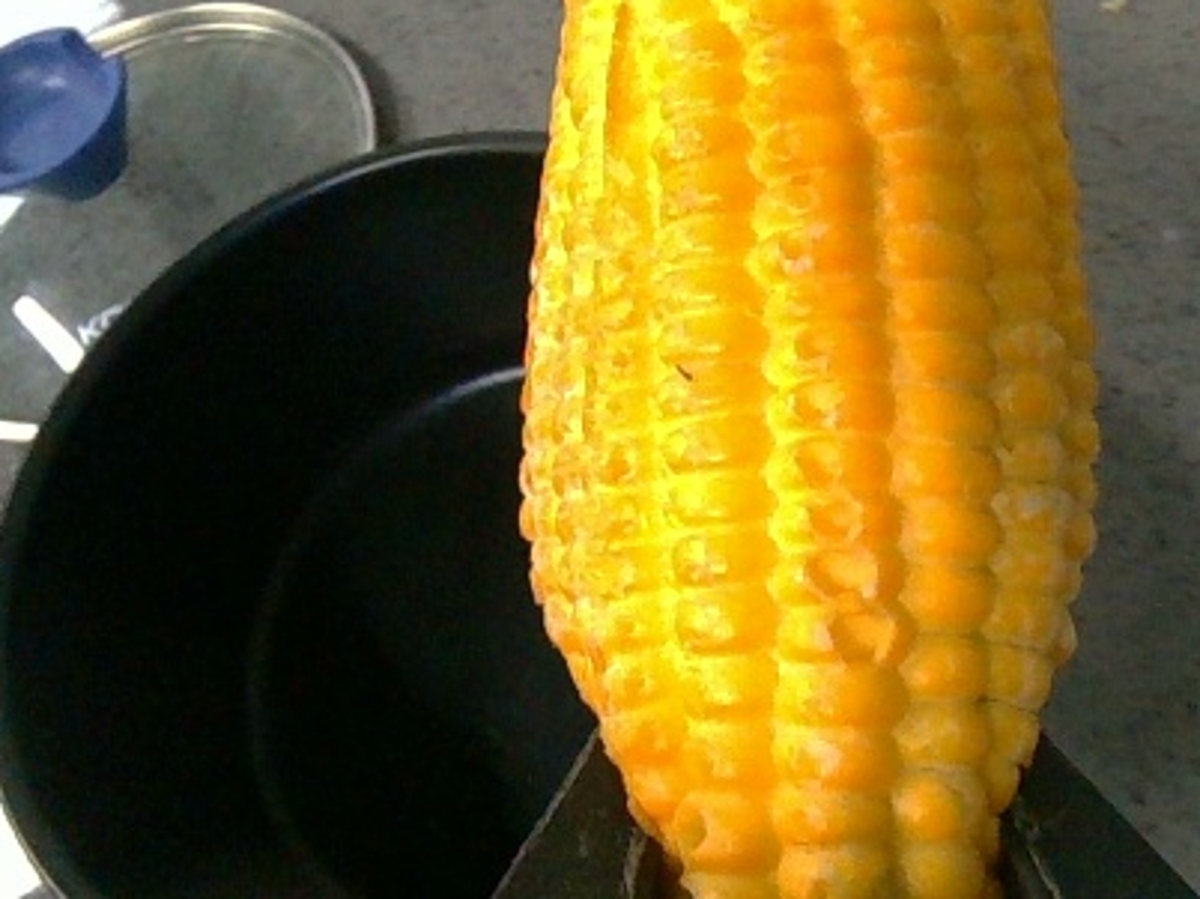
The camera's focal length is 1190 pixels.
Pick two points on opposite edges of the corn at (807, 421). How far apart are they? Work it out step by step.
Actual span ≈ 4.4 cm
Endpoints: (523, 421), (1097, 421)
Apparent span = 1097 - 523 = 574 px
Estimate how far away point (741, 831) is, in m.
0.073
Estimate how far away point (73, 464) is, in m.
0.252
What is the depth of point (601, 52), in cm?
9.6
